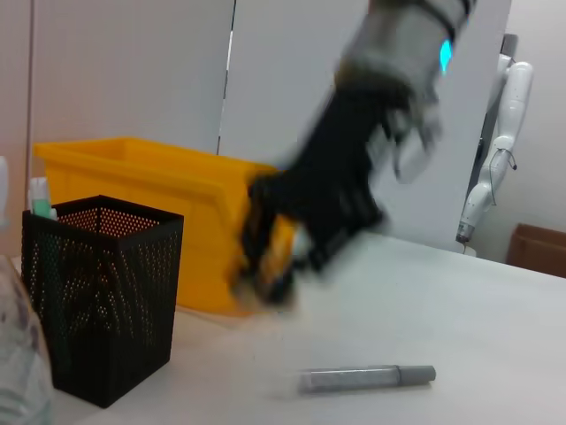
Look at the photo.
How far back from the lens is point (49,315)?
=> 13.1 inches
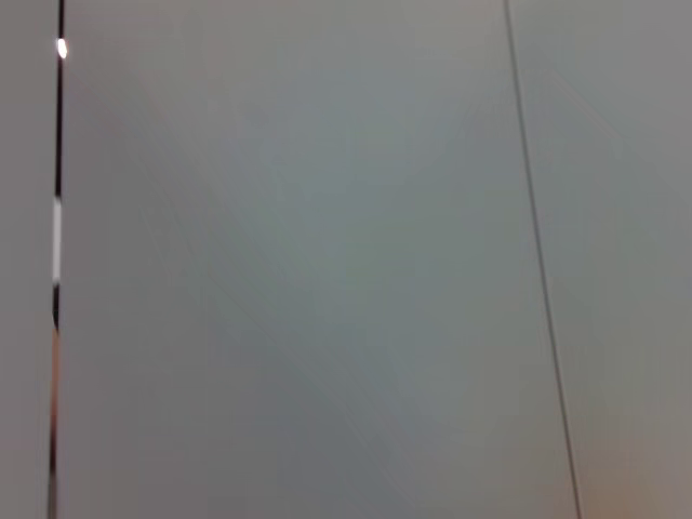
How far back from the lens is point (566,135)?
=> 25.7 inches
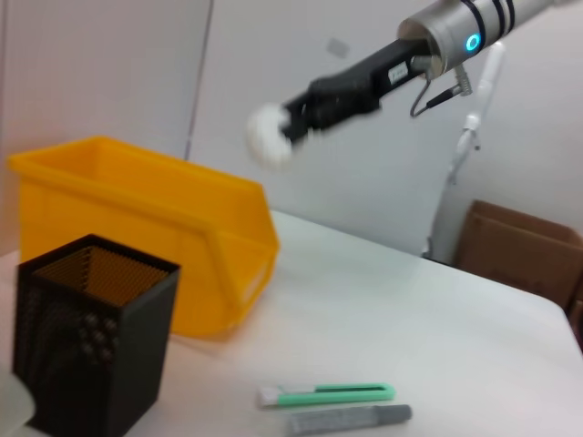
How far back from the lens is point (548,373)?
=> 23.2 inches
